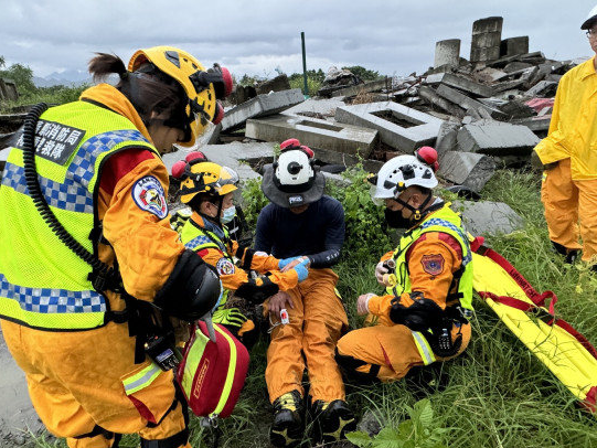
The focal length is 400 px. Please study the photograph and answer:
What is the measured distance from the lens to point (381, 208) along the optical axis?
3.85m

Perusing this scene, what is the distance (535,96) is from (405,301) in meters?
10.2

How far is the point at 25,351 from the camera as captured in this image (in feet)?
4.85

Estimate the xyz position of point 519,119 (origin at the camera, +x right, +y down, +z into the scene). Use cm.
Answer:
(422, -202, 804)

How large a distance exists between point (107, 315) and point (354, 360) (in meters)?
1.65

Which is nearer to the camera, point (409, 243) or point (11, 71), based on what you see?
point (409, 243)

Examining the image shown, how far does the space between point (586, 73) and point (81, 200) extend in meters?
4.21

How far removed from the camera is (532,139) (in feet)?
21.0

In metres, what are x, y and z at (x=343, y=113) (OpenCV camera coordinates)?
(0.76, -1.92, 6.98)

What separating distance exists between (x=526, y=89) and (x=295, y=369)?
11881 millimetres

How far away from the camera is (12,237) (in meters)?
1.40

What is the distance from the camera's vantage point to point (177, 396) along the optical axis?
1.72 metres

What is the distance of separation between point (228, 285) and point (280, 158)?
1.09 metres

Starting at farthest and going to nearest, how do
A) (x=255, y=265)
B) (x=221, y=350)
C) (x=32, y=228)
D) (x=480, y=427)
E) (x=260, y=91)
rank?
(x=260, y=91) > (x=255, y=265) > (x=480, y=427) > (x=221, y=350) > (x=32, y=228)

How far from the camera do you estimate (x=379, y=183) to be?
2661 mm

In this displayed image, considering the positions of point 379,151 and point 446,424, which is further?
point 379,151

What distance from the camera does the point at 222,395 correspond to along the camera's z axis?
1.78 meters

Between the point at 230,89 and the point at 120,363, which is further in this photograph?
the point at 230,89

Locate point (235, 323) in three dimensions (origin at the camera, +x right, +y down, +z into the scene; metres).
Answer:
(-0.46, 0.72, 2.92)

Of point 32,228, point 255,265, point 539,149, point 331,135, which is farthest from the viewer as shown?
point 331,135

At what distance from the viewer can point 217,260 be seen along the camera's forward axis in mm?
2539

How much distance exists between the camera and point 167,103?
1575 millimetres

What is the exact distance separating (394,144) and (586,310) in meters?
3.79
